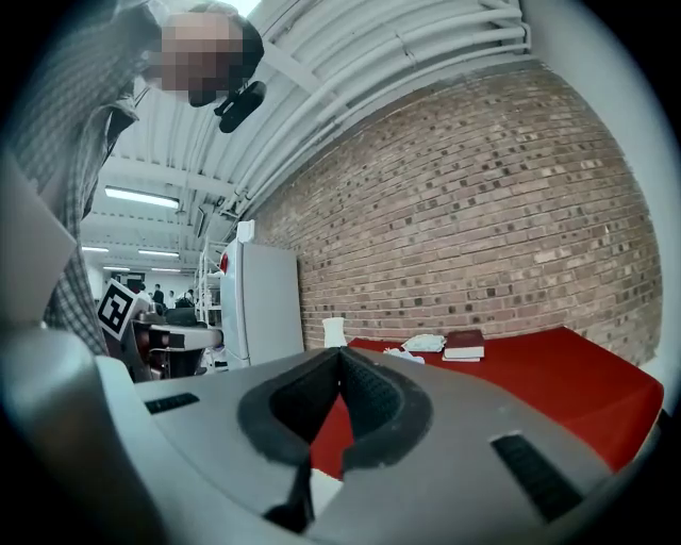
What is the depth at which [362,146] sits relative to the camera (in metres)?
1.11

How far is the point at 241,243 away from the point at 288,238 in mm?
636

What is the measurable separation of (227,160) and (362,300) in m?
2.38

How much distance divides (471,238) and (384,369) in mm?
899

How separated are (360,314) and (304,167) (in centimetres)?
159.3

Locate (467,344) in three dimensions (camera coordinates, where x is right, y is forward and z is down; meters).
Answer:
(0.495, 0.497, 0.289)

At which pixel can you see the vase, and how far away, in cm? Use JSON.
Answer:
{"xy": [334, 332], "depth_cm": 53.8}

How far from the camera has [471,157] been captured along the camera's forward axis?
637 millimetres

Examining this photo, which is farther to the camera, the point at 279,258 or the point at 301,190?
the point at 301,190

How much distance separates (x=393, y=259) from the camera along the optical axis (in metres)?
0.94

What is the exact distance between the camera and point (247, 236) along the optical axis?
1187mm

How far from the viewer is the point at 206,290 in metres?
1.70

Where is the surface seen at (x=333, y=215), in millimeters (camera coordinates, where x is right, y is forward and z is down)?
(-52, 1255, -438)

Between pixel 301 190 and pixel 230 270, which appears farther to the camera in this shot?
pixel 301 190

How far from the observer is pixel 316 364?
3.14 inches

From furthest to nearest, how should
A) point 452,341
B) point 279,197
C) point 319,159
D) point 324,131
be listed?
point 279,197 → point 319,159 → point 324,131 → point 452,341

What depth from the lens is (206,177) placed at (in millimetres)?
1739

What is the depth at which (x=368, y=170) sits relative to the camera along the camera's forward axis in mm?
1065
